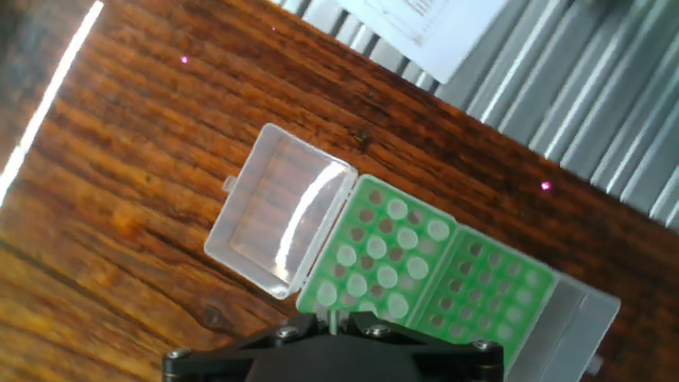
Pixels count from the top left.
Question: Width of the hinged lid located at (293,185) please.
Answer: 3.7 in

